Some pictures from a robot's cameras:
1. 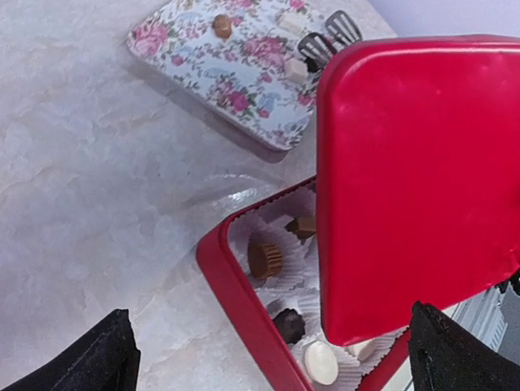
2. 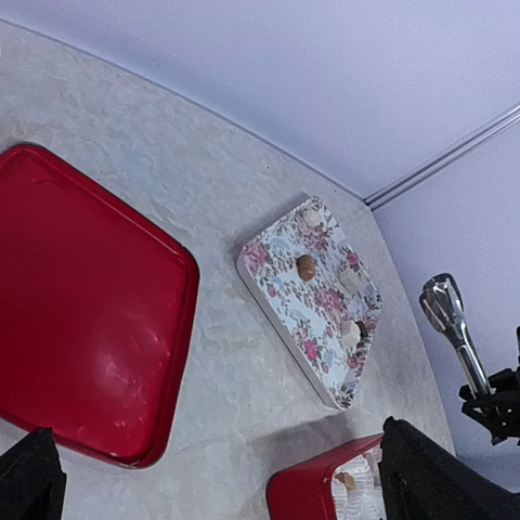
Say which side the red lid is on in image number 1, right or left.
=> Right
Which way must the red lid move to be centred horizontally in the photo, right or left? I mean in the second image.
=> Right
